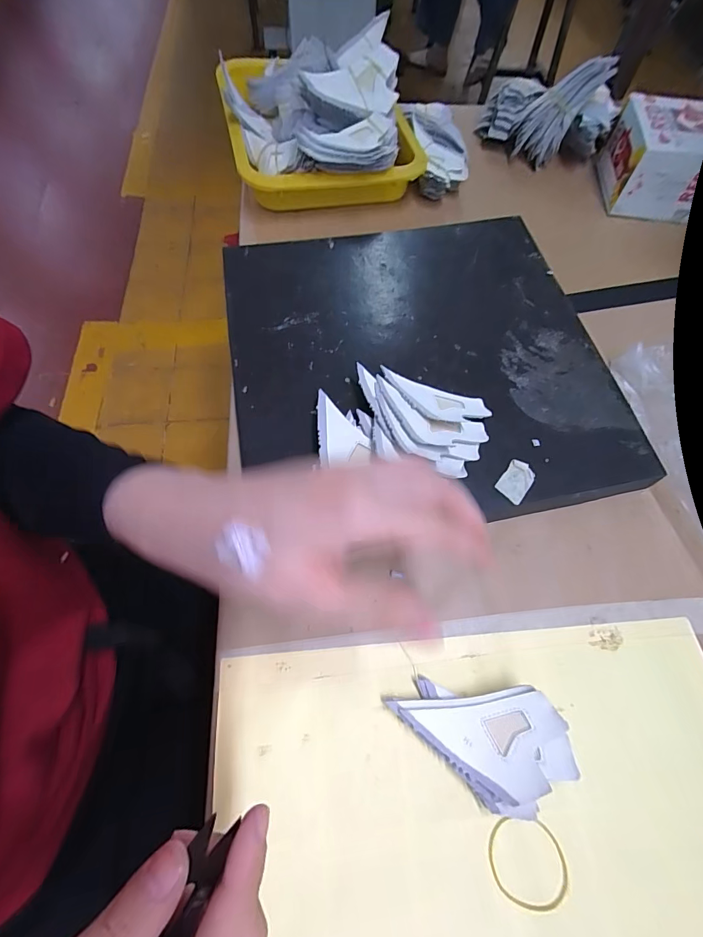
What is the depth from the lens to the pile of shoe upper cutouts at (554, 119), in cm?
46.5
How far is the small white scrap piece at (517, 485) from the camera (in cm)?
29.3
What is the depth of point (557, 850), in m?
0.22
